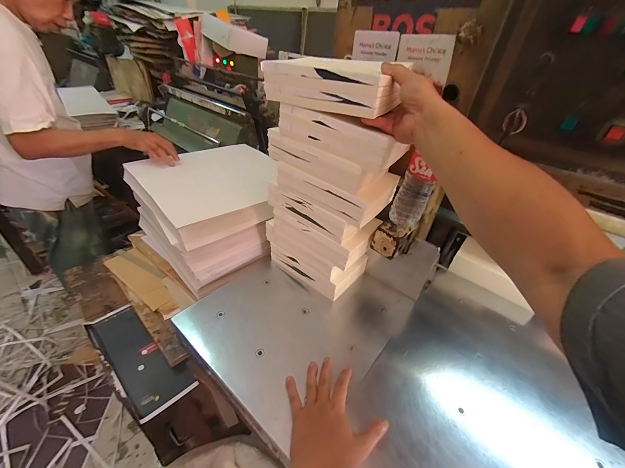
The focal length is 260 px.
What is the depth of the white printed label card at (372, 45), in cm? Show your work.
Opposite edges: (352, 46), (398, 46)
Real size: about 9.2 cm
Size in pixels = 398 - 352 = 46 px
Distance = focal length * real size / size in pixels = 260 * 9.2 / 46 = 52.0 cm
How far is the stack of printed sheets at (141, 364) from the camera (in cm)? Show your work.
Opposite edges: (106, 315), (169, 407)
Real size: about 26.8 cm
Size in pixels = sqrt((169 - 106)^2 + (407 - 315)^2) = 112 px
Distance = focal length * real size / size in pixels = 260 * 26.8 / 112 = 62.2 cm
